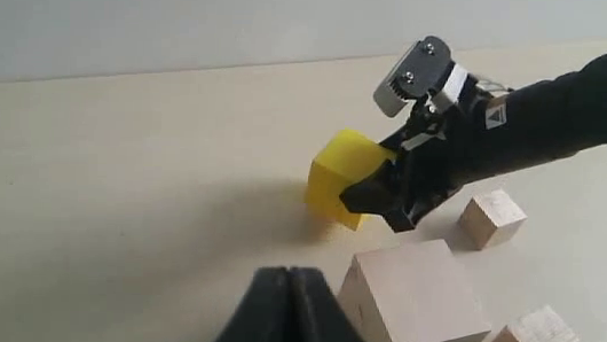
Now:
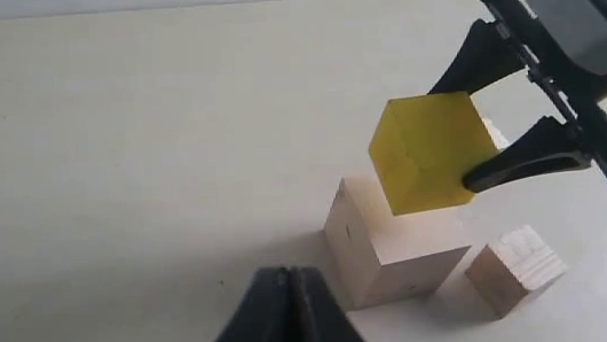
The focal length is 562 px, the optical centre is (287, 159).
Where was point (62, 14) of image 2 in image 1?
[77, 79]
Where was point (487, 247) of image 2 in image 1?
[506, 329]
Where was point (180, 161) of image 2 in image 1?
[189, 230]
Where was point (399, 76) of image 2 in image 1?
hidden
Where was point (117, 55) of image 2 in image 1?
[130, 120]
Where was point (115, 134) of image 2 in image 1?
[124, 202]
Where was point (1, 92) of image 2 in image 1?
[13, 158]
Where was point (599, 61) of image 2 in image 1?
moved
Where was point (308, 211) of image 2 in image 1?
hidden
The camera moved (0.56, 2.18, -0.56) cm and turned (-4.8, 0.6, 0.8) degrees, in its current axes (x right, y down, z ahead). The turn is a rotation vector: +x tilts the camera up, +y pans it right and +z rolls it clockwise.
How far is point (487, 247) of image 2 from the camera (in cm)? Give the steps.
Match in image 1: (506, 329)
Lens distortion: small
Corrected for the turn = (506, 329) rotated by (4.8, -0.6, -0.8) degrees = (497, 275)
Parallax in y = 275 − 247 = 28 px
Pixels from centre = 275 − 159 = 116 px
Depth = (focal length × move down − pixels from centre × move ahead) / parallax = (562 × 2.18 − 116 × (-0.56)) / 28 = (1225.16 − (-64.96)) / 28 = 1290.12 / 28 = 46.1 cm
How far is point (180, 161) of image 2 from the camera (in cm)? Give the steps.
Match in image 1: (189, 230)
Lens distortion: small
Corrected for the turn = (189, 230) rotated by (4.8, -0.6, -0.8) degrees = (184, 184)
Parallax in y = 184 − 161 = 23 px
Pixels from centre = 184 − 159 = 25 px
Depth = (focal length × move down − pixels from centre × move ahead) / parallax = (562 × 2.18 − 25 × (-0.56)) / 23 = (1225.16 − (-14)) / 23 = 1239.16 / 23 = 53.9 cm
